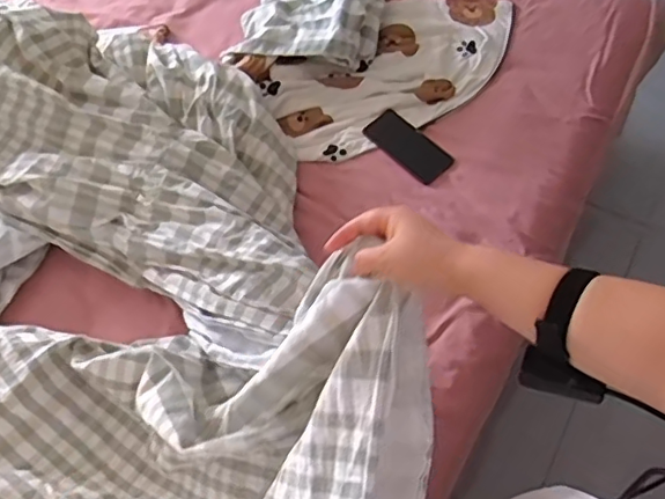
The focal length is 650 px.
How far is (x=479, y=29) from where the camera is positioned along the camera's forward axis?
1.250 meters

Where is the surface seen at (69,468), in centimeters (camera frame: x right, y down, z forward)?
(-32.4, 27.1, 83.7)

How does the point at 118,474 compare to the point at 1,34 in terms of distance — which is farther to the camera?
the point at 1,34

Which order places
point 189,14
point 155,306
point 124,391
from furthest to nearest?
point 189,14, point 155,306, point 124,391

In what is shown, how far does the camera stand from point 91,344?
90.8 cm

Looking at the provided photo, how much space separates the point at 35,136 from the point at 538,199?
837 millimetres

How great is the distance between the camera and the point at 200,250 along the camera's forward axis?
94.3 centimetres

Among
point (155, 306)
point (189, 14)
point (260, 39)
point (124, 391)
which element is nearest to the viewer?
point (124, 391)

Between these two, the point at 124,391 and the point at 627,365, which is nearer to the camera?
the point at 627,365

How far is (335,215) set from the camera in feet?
3.509

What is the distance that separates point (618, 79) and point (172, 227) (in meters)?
0.858

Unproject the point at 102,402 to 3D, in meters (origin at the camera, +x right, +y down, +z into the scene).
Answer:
(-0.305, 0.203, 0.894)

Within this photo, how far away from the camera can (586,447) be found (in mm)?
1315

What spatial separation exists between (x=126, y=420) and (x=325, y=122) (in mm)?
612

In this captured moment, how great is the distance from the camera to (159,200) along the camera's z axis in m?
1.000

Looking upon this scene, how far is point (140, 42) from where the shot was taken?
1203 mm

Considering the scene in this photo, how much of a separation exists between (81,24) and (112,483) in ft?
2.653

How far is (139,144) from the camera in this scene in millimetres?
1051

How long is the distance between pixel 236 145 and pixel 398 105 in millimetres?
310

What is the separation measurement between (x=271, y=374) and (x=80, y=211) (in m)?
0.505

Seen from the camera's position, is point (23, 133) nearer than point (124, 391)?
No

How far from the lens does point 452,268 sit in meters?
0.538

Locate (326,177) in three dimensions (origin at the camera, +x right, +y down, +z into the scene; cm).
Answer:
(-0.9, -12.4, 110.9)
